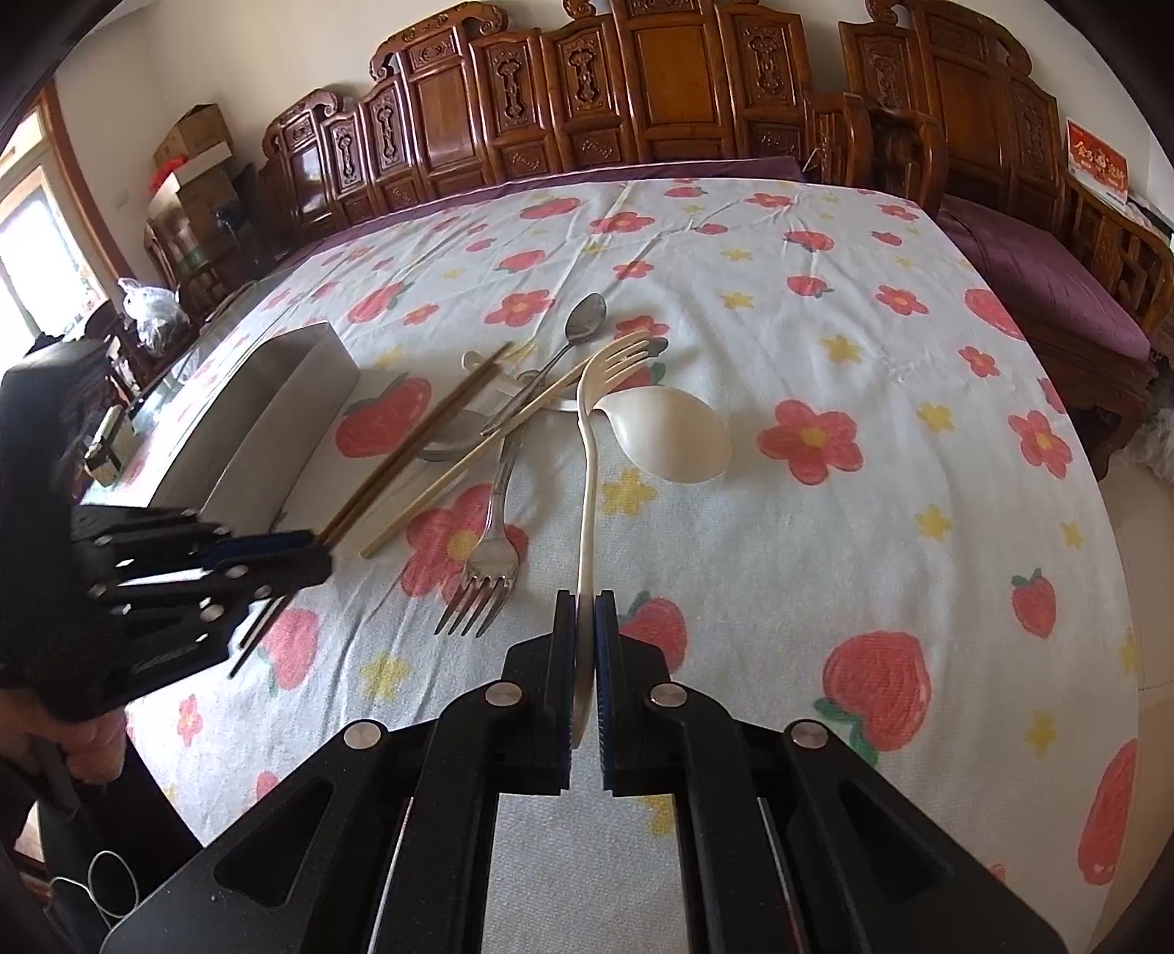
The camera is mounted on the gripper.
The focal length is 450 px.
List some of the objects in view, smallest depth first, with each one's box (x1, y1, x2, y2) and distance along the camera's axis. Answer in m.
- white plastic spoon: [594, 386, 732, 484]; 0.199 m
- silver metal fork: [434, 427, 525, 638]; 0.199 m
- silver metal spoon: [418, 408, 487, 462]; 0.258 m
- silver metal spoon: [481, 293, 607, 436]; 0.293 m

